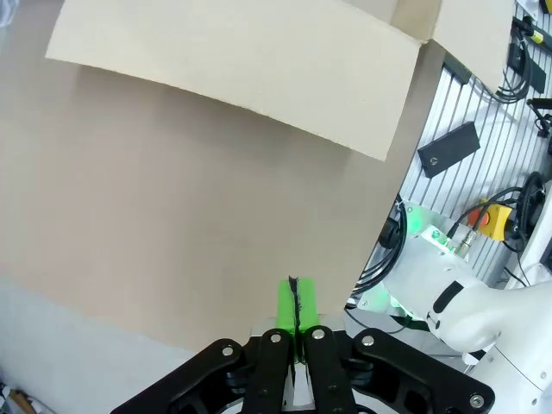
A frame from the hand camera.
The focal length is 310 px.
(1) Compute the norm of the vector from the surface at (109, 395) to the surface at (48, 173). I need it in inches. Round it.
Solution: 50
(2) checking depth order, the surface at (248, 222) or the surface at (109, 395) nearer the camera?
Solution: surface at (248, 222)
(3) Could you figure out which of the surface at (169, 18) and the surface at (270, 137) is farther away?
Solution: surface at (270, 137)
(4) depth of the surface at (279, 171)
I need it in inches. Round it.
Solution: 15
